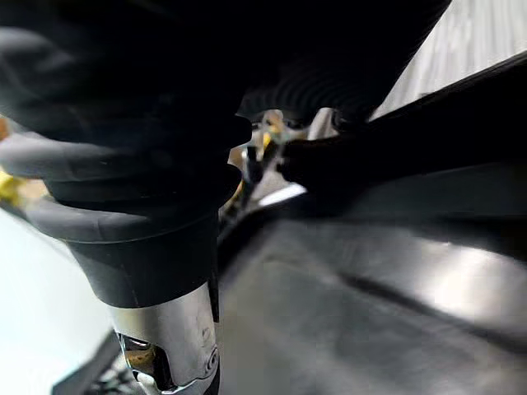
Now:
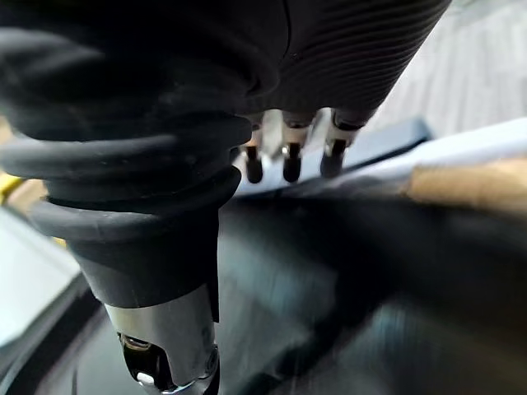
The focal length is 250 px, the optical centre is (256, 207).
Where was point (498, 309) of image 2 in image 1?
out of view
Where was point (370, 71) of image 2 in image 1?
on the gripper
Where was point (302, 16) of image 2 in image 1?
on the gripper
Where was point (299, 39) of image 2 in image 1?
on the gripper
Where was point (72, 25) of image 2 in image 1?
on the gripper
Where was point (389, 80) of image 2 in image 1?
on the gripper
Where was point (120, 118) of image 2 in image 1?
on the gripper
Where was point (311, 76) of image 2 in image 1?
on the gripper
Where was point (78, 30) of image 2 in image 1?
on the gripper
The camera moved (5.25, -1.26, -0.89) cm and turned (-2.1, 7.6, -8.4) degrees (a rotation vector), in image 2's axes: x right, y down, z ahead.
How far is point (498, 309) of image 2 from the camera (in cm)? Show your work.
Match in image 1: out of view, so can't triangulate
Depth by eye ≈ 6.9 cm
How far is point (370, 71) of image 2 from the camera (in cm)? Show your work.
Match in image 1: it moves with the camera, so can't triangulate
Depth by eye ≈ 6.6 cm
